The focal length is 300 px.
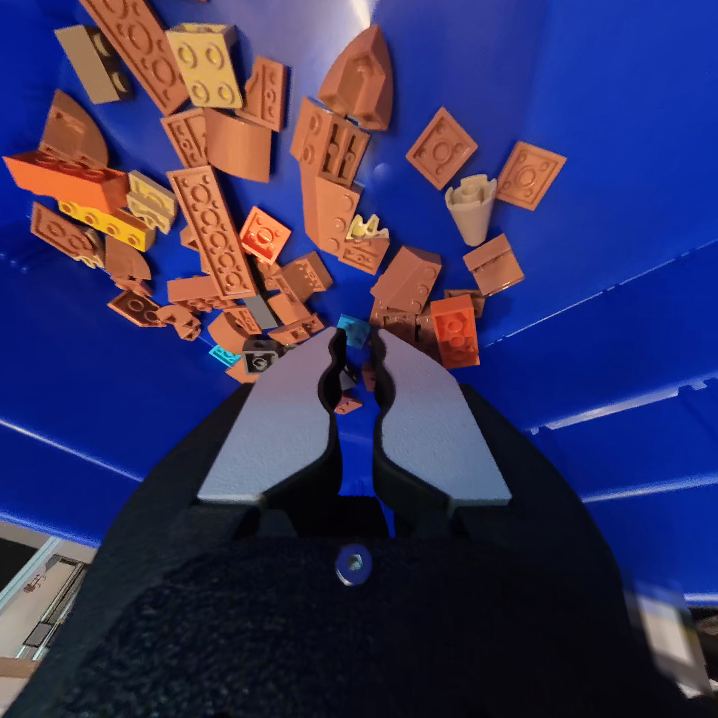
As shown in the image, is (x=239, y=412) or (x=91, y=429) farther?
(x=91, y=429)

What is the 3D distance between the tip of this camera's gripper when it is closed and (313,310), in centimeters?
2.6

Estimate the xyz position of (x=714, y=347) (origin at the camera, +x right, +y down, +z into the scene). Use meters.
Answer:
(0.108, -0.003, 0.092)

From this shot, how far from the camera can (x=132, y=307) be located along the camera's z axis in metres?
0.15

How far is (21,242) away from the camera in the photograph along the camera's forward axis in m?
0.13

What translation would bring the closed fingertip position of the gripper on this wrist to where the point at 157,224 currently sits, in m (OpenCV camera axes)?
(-0.082, -0.044, -0.019)

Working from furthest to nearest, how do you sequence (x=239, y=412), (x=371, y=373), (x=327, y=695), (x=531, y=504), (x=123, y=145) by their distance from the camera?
(x=371, y=373)
(x=123, y=145)
(x=239, y=412)
(x=531, y=504)
(x=327, y=695)

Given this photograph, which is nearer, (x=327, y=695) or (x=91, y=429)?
(x=327, y=695)

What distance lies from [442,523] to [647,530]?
6.8 cm

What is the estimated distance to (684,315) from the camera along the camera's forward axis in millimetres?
101

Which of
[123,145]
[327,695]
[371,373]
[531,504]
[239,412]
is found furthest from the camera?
[371,373]

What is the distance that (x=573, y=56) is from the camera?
82 mm

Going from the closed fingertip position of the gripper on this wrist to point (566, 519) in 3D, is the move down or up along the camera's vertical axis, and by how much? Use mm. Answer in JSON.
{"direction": "down", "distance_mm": 43}

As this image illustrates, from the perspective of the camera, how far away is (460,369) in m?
0.15

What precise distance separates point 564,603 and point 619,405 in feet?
0.27

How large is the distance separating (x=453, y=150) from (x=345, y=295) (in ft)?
0.23

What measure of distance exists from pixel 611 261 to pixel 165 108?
0.546 feet

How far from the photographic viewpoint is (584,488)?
3.74 inches

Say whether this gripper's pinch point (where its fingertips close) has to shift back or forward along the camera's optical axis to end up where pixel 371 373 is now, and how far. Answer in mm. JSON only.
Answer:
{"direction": "forward", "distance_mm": 20}

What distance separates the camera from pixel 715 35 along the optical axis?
76mm

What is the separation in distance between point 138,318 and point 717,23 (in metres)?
0.22

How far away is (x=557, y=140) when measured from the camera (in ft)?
0.31

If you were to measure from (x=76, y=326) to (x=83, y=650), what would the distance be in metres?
0.14

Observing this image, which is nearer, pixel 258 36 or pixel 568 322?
pixel 258 36

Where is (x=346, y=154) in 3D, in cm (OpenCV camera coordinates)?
(-0.4, -6.5, 9.6)

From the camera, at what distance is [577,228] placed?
0.361ft

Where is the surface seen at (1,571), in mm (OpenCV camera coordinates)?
(-1925, 1143, 1623)
